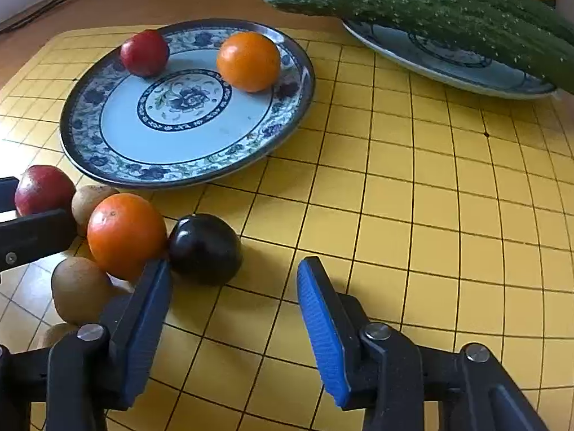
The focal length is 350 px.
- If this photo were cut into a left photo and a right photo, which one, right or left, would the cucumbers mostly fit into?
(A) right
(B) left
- (A) right
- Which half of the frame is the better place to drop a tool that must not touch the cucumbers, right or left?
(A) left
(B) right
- (A) left
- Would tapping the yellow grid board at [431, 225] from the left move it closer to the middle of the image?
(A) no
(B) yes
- (A) no
